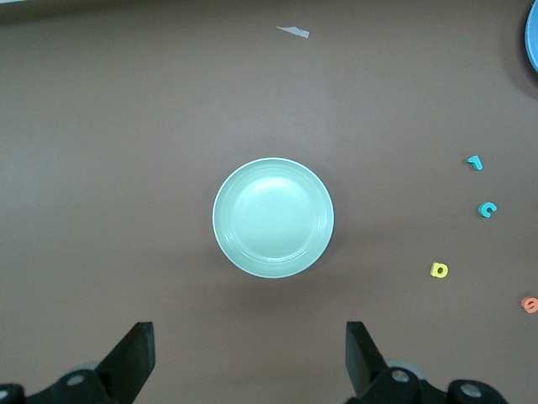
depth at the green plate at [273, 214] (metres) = 0.545
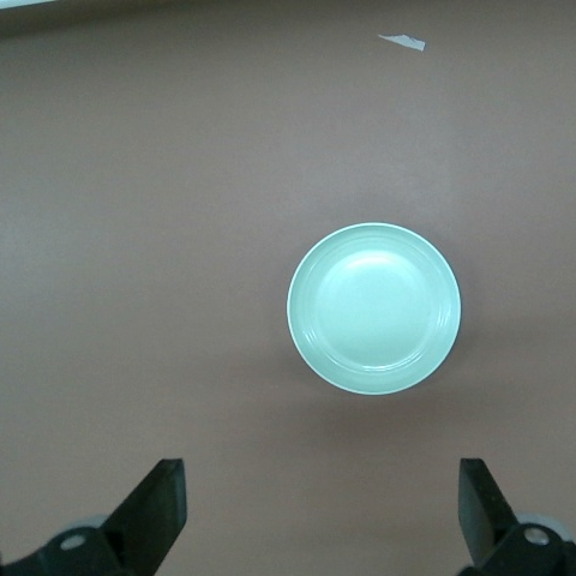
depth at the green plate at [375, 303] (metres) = 0.544
